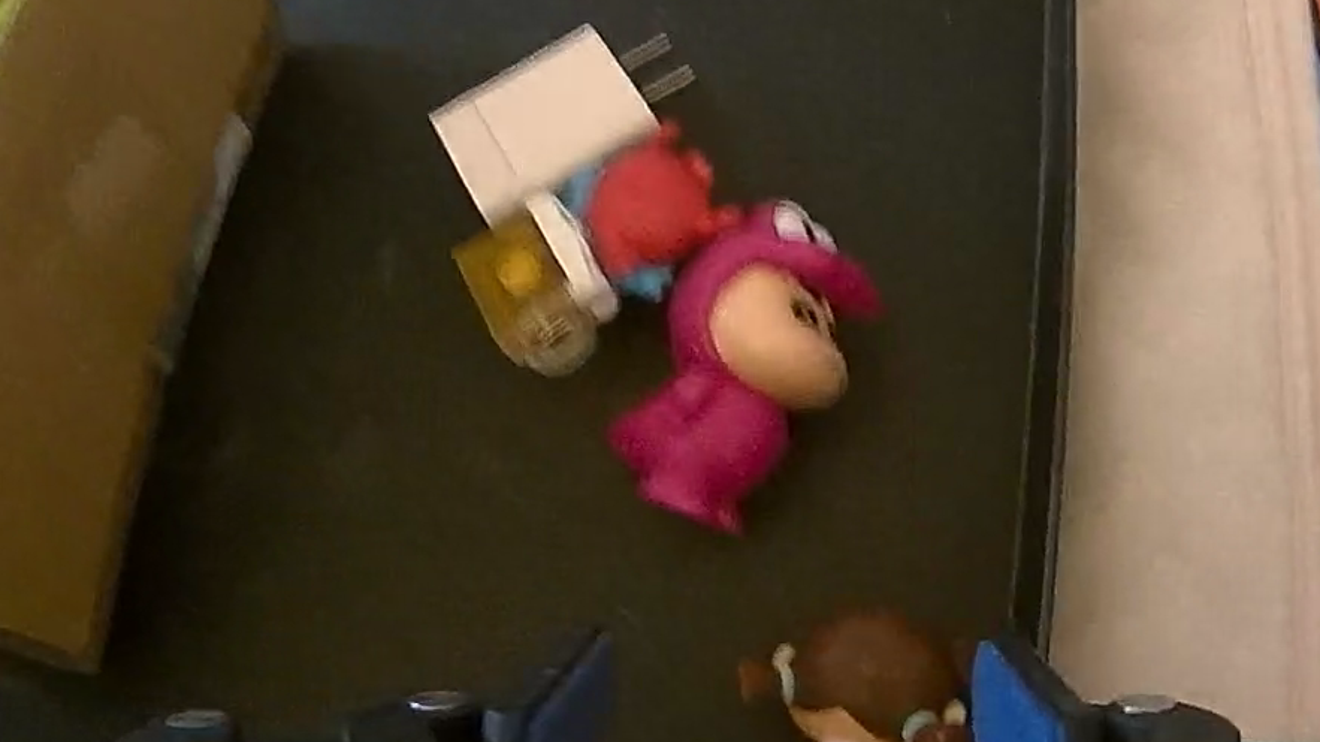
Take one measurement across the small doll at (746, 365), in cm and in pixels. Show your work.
Real size ≈ 6.4 cm
Edges: (683, 515), (809, 217)
Apparent size = √((809 - 683)² + (515 - 217)²) = 324 px
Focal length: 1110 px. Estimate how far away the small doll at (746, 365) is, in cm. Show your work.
Depth = focal length · real size / apparent size = 1110 · 6.4 / 324 = 21.9 cm
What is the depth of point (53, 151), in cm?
19.8
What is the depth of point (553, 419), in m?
0.24
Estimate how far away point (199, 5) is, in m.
0.24
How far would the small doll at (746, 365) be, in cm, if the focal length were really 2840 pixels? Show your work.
Depth = focal length · real size / apparent size = 2840 · 6.4 / 324 = 56.1 cm
